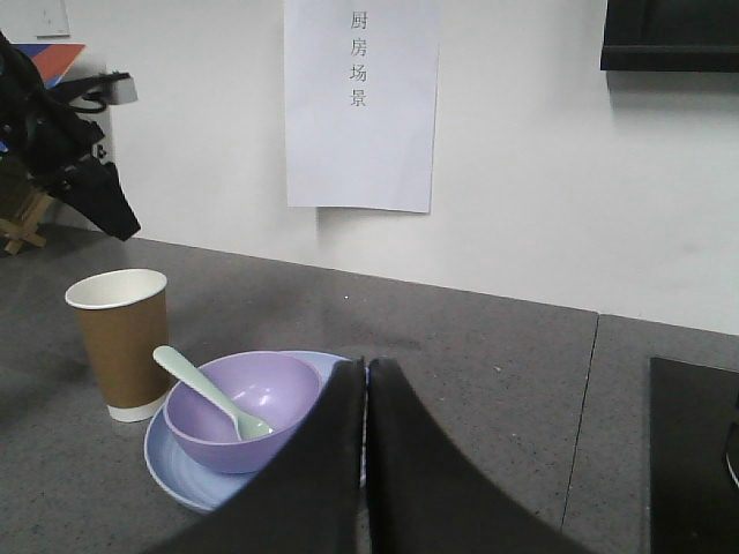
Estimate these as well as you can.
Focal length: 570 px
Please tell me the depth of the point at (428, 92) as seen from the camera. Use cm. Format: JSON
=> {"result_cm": 77.0}
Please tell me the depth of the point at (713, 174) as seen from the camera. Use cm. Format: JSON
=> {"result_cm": 68.4}
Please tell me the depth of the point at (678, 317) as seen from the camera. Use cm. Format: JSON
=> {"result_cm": 75.0}
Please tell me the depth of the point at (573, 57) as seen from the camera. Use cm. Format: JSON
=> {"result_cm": 69.6}
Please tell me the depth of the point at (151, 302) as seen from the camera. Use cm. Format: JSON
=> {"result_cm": 54.1}
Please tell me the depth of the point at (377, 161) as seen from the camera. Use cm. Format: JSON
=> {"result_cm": 82.1}
